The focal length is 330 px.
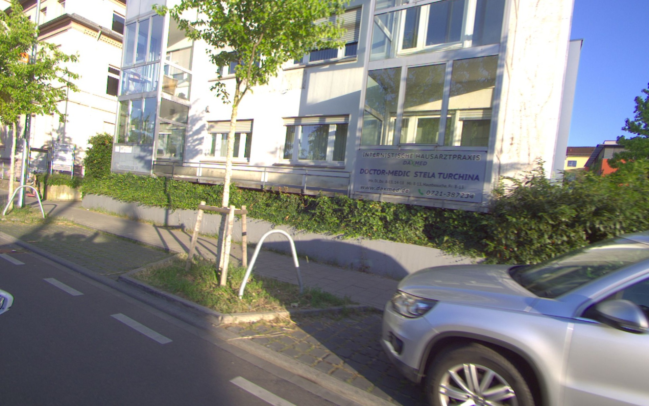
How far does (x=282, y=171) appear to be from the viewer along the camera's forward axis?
35.5ft

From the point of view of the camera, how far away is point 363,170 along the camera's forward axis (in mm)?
7693

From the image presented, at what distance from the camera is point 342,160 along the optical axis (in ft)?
33.5

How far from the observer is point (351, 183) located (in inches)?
372

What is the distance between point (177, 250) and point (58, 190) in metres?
12.4

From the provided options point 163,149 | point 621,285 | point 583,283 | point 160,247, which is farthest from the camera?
point 163,149

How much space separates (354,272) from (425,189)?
2220mm

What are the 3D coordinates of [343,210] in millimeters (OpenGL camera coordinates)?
(421, 39, -7817)

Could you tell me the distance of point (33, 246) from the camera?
22.0 ft

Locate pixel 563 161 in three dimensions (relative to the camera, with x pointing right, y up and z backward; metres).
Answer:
(11.49, 2.36, -16.14)

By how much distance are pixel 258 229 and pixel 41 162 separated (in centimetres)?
1857

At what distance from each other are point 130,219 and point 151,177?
1628 mm

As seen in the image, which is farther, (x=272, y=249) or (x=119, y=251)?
(x=272, y=249)

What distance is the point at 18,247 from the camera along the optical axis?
6693 millimetres

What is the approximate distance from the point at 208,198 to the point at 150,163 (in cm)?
394

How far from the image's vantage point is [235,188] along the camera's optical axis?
1003 centimetres

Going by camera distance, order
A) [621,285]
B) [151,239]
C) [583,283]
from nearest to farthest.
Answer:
[621,285]
[583,283]
[151,239]

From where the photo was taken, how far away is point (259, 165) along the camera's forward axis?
447 inches

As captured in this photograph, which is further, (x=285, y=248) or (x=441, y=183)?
(x=285, y=248)

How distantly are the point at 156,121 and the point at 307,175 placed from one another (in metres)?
7.26

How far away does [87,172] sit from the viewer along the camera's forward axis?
17.2 meters

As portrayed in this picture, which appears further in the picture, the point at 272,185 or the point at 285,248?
the point at 272,185

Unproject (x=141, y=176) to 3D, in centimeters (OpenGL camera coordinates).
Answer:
(-702, 132, -1268)
